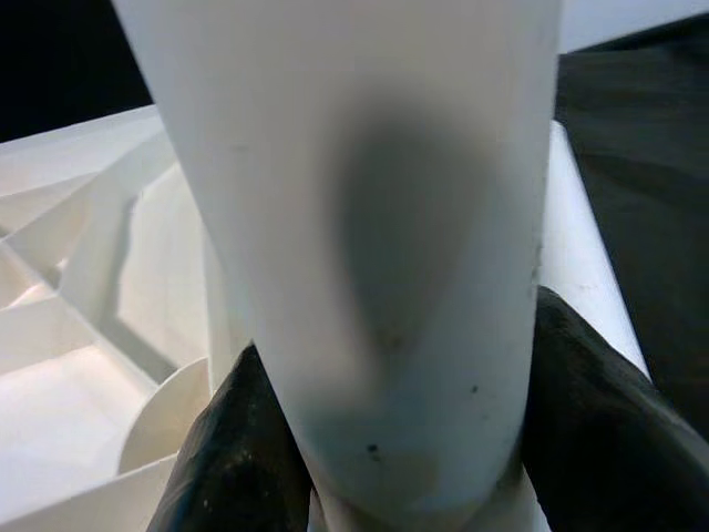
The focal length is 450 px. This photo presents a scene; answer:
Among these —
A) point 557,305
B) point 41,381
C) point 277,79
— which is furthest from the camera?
point 41,381

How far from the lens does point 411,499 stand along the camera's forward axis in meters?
0.062

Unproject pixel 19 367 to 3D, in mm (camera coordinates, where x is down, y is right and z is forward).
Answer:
(43, -142, 185)

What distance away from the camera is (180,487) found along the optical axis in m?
0.055

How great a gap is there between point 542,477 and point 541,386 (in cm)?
1.4

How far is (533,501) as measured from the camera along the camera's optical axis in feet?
0.241

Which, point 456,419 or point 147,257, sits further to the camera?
point 147,257

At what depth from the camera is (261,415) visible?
0.199 ft

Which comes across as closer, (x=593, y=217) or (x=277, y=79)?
(x=277, y=79)

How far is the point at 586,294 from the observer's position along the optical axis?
17.0 centimetres

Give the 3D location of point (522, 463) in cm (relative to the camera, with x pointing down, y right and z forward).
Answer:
(3.1, 2.5, 6.9)

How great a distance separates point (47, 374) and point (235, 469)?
0.167 metres

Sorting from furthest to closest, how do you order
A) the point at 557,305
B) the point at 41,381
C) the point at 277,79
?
the point at 41,381
the point at 557,305
the point at 277,79

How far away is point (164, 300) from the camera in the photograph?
0.664 ft

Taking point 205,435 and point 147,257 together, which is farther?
point 147,257

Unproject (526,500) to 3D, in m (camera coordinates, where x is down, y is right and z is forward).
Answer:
(0.038, 0.027, 0.072)

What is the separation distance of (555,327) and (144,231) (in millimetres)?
243

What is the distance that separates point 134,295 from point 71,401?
58 mm

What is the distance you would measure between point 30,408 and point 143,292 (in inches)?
2.50

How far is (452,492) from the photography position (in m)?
0.062

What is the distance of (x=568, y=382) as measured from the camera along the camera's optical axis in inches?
2.39

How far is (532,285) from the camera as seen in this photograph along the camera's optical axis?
0.195 ft

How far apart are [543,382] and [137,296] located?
7.67 inches
